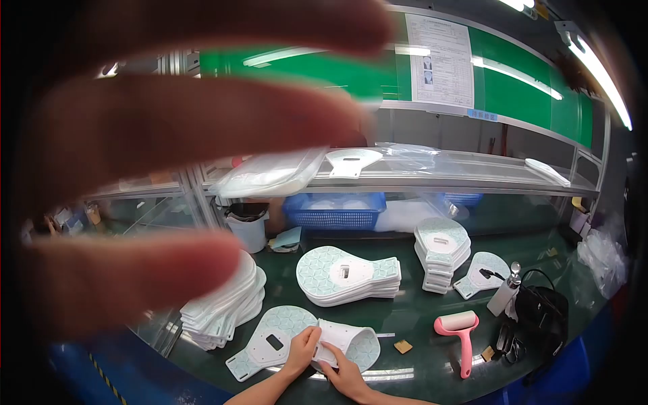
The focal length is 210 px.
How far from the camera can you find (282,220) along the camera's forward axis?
0.825 metres

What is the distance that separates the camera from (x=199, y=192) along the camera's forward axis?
56.8 cm

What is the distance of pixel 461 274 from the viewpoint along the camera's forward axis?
0.527 meters

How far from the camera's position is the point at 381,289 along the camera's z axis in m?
0.476

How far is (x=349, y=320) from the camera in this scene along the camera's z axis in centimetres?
48.6

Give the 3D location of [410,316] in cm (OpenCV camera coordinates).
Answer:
(23.5, 30.6, 48.1)

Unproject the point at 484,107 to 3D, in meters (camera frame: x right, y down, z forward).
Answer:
(0.490, -0.304, 0.442)

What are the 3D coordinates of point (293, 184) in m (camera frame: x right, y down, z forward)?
(-0.070, -0.046, 0.444)

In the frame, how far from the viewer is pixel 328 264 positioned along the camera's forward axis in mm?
540

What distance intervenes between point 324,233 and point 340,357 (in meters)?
0.500

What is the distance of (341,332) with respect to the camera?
14.85 inches

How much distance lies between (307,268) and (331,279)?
7.1 cm

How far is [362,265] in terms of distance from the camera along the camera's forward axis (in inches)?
20.61

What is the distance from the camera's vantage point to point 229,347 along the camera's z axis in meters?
0.386
